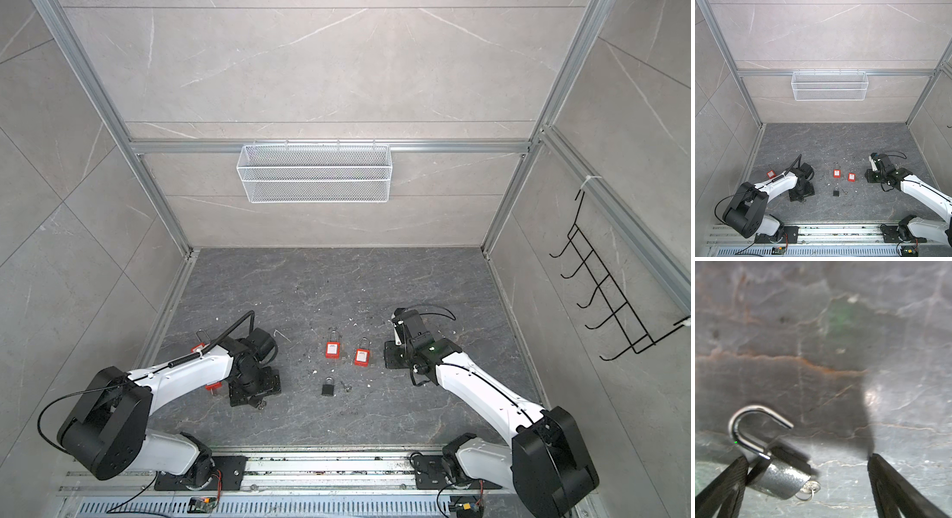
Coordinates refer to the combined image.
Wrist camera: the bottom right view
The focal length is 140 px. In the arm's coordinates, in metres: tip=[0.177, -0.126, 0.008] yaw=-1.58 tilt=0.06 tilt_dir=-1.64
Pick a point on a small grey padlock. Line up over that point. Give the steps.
Small grey padlock: at (781, 475)
Where the gripper would land: (807, 465)
Gap right in the picture ~ -0.017 m
Gap up in the picture ~ -0.002 m
Picture right, in the arm's axes = (cos(yaw), sin(yaw)) = (cos(-1.58), sin(-1.58)) = (-0.009, -1.000)
Picture up, in the arm's axes = (-sin(yaw), cos(yaw)) = (1.000, -0.009)
Move = gap right * picture right + gap up * picture up = -0.017 * (-0.009, -1.000) + (-0.002) * (1.000, -0.009) = (-0.002, 0.017) m
New position = tip + move = (0.177, -0.126) + (-0.002, 0.017) = (0.175, -0.109) m
Length of the move = sqrt((-0.002)**2 + 0.017**2) = 0.017 m
Lined up before the move (within 0.02 m)? 0.017 < 0.02, so yes
